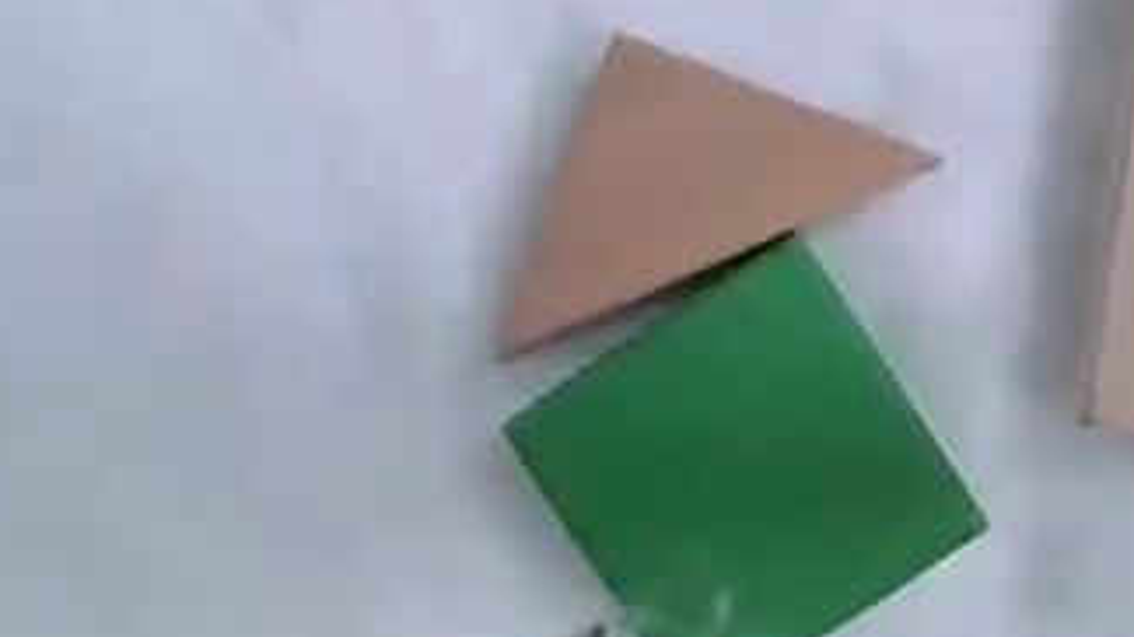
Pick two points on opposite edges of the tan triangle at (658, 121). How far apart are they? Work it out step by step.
True span ≈ 2.3 cm
Edge pixels: (622, 36), (720, 265)
Span in pixels = √((720 − 622)² + (265 − 36)²) = 249 px
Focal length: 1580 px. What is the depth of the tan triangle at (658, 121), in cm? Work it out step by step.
Distance from the camera = focal length × true span / span in pixels = 1580 × 2.3 / 249 = 14.6 cm
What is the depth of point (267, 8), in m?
0.159
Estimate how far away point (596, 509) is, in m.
0.153
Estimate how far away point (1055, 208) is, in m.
0.157
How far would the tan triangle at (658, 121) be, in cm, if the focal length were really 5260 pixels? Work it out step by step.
Distance from the camera = focal length × true span / span in pixels = 5260 × 2.3 / 249 = 48.6 cm
